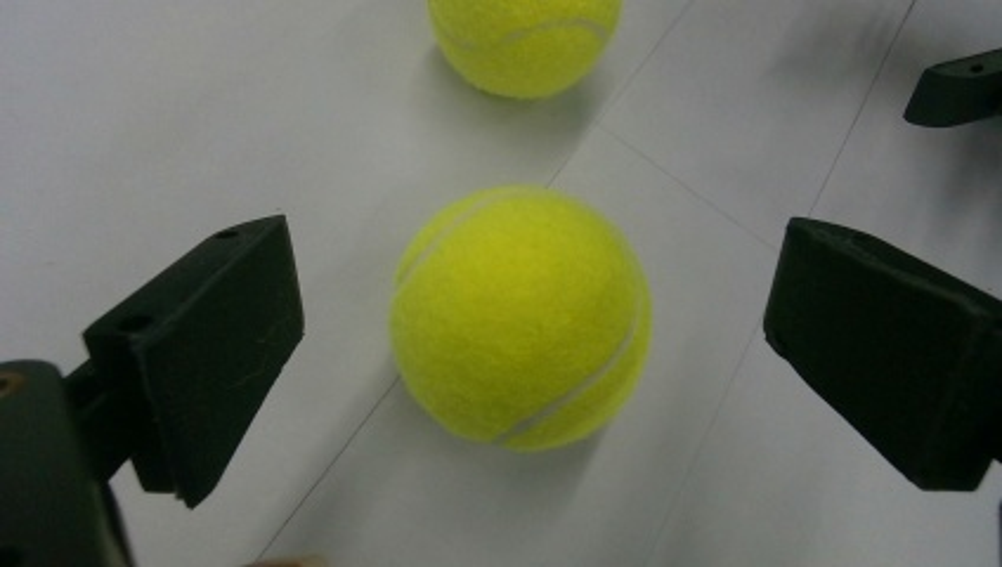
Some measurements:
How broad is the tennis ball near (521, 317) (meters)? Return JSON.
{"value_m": 0.058}

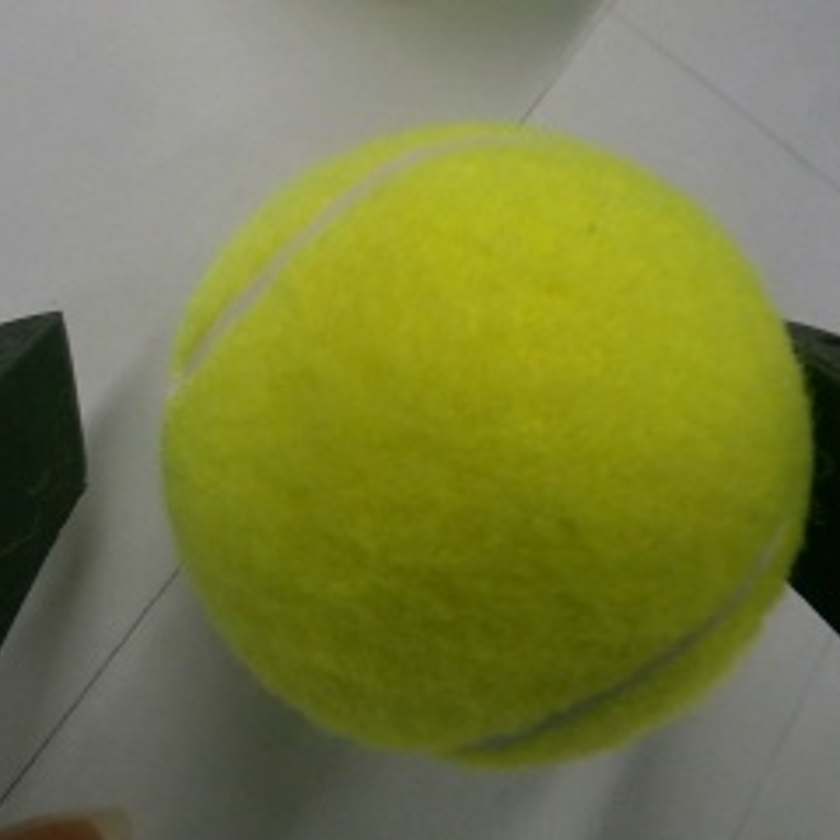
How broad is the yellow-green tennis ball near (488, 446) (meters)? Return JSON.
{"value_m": 0.052}

